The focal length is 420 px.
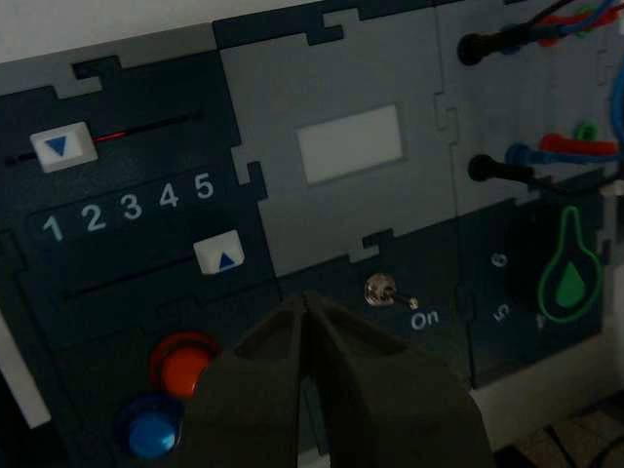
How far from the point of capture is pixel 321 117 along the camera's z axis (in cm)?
18.4

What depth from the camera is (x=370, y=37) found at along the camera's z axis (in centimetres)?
18.4

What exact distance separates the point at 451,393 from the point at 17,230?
15.6 cm

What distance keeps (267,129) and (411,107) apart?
0.07 metres

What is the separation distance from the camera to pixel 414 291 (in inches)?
8.81

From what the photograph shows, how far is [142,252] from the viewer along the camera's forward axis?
16.8 cm

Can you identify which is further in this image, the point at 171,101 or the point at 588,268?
the point at 588,268

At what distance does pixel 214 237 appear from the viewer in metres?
0.17

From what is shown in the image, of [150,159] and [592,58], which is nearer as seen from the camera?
[150,159]

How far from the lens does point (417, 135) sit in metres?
0.20

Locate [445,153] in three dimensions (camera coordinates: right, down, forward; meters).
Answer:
(0.064, -0.039, 0.211)

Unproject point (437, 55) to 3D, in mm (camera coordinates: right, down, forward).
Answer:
(57, -82, 197)

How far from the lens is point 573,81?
0.749 ft

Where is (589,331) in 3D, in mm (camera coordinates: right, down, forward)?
(174, 62, 279)

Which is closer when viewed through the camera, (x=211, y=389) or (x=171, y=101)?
(x=211, y=389)

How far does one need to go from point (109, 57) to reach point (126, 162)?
3.8 centimetres

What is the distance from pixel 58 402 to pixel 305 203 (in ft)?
0.45

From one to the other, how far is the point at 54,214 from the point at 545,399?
452 mm

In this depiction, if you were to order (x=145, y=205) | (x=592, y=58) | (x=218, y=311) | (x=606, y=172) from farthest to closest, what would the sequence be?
(x=606, y=172) > (x=592, y=58) > (x=218, y=311) > (x=145, y=205)

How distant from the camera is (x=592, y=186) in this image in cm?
23.8

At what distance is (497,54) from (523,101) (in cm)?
2.9

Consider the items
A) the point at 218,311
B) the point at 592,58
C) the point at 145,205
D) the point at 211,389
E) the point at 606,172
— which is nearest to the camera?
the point at 211,389

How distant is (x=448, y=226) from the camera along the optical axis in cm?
22.2
